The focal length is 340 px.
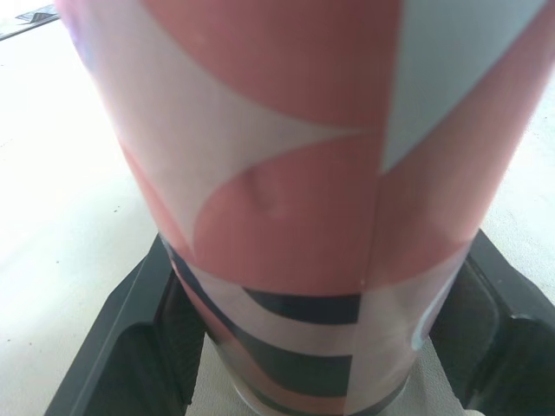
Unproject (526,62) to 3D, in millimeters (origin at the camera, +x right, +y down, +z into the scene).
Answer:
(33, -19, 44)

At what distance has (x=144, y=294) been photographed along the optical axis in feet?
0.20

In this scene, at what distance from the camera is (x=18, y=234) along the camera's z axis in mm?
129

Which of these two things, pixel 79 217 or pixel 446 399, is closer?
pixel 446 399

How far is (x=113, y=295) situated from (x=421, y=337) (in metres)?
0.06

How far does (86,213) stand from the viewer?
136 millimetres

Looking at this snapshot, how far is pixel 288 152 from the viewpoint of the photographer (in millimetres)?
46

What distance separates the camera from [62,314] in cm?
10.2

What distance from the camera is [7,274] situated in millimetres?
114

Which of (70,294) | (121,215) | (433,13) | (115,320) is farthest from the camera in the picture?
(121,215)

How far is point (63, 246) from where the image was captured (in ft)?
0.40

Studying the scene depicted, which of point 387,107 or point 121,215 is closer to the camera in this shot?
point 387,107

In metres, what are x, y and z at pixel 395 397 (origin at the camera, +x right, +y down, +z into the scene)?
(0.025, 0.040, 0.072)

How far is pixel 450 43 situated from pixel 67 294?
0.393 ft

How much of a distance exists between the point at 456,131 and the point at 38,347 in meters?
0.12

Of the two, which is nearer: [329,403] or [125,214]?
[329,403]

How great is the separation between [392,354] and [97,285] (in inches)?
3.60

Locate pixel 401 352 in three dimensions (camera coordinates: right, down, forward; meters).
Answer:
(0.023, 0.027, 0.063)

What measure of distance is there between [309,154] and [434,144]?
0.057 ft

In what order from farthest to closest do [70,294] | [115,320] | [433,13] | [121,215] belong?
[121,215], [70,294], [115,320], [433,13]

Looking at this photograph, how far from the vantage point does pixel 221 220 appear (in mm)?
55

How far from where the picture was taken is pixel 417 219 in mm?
53
